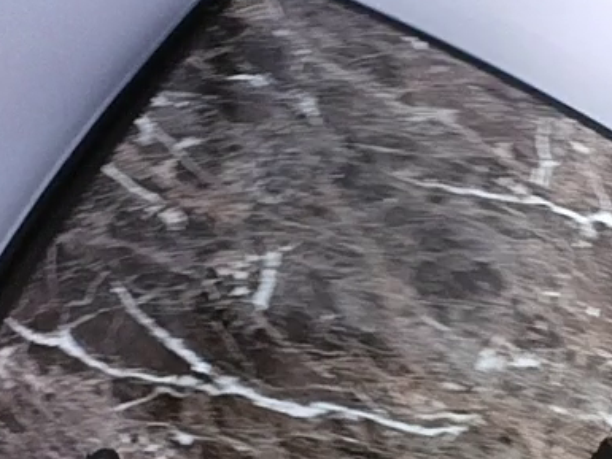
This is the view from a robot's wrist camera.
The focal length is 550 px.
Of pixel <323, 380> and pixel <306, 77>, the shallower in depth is pixel <323, 380>.
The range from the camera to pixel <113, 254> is 321 millimeters.
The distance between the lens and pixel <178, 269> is 325 millimeters.
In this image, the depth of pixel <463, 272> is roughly 353 millimeters.
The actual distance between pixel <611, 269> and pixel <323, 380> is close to 238 millimeters.
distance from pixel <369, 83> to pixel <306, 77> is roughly 50 millimeters
